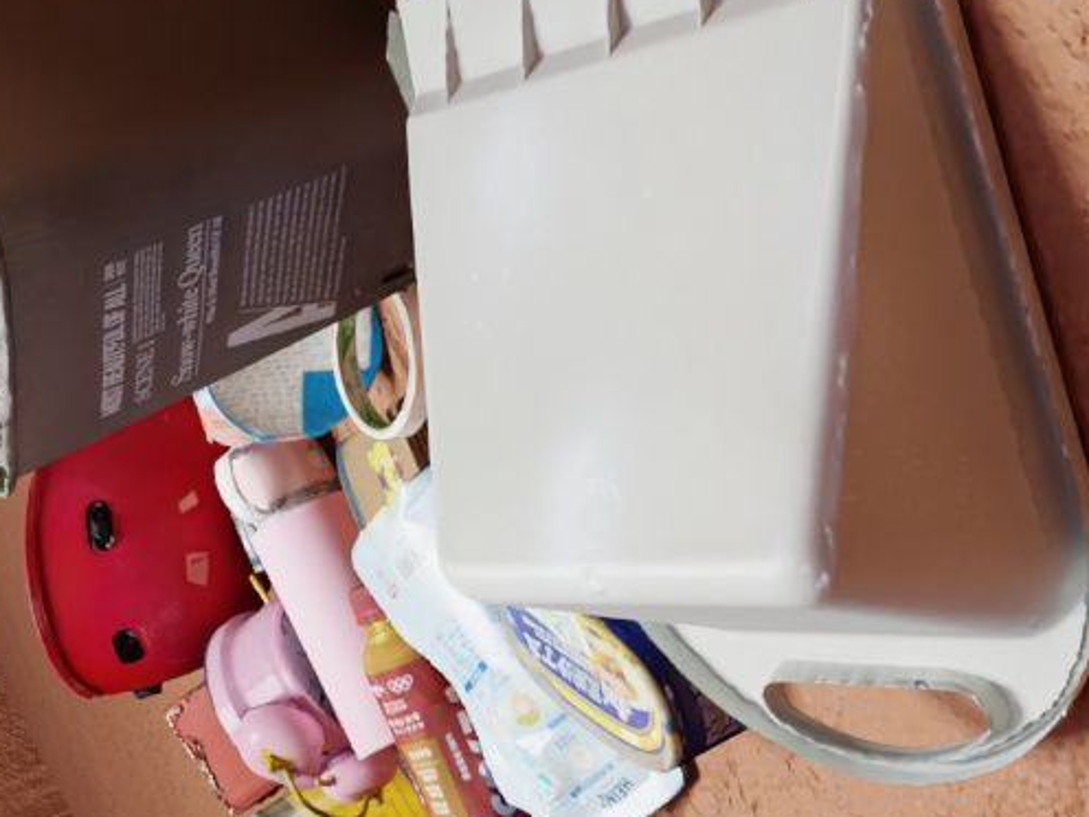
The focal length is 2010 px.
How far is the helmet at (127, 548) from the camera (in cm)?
131.3
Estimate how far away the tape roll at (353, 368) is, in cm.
99.1
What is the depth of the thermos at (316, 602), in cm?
118.0
